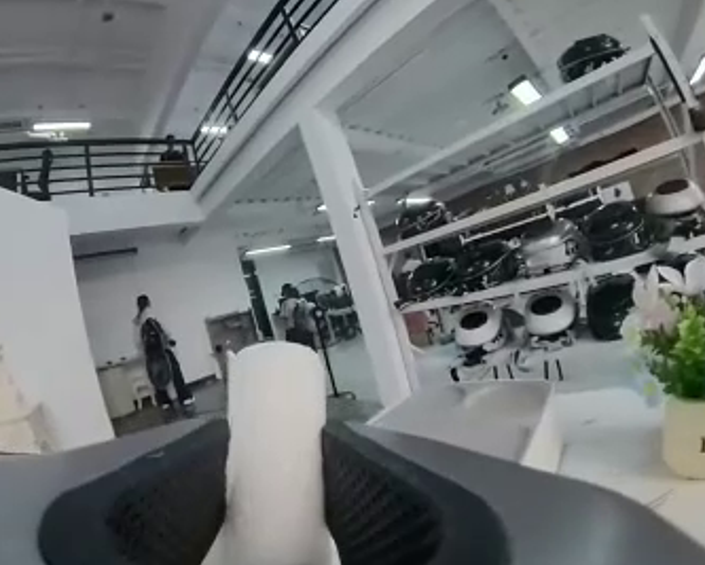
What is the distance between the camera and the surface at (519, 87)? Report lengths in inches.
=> 100.4 in
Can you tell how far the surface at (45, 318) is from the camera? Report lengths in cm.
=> 149.5 cm
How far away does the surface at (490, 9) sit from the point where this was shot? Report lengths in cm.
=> 191.2 cm
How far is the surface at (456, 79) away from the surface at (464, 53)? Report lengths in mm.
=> 387 mm
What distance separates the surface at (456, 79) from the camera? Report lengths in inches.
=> 110.7 in
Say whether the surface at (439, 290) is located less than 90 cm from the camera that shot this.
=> No
